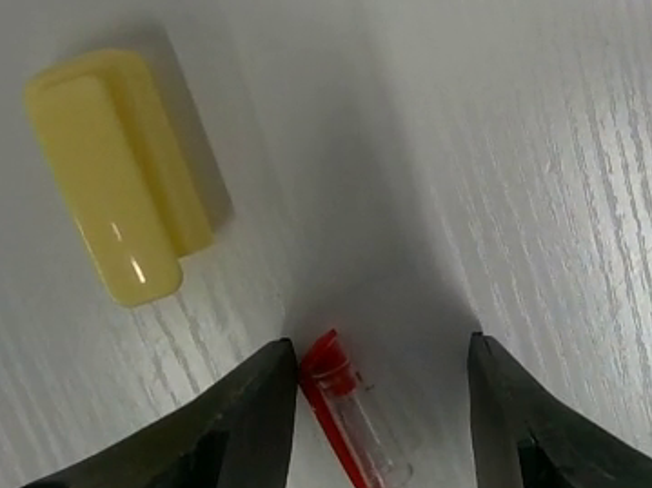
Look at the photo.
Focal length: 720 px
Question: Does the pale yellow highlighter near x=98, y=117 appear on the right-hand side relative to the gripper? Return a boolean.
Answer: false

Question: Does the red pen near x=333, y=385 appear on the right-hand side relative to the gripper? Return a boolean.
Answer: false

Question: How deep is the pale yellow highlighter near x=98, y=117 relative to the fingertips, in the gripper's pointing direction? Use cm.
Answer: about 1.7 cm

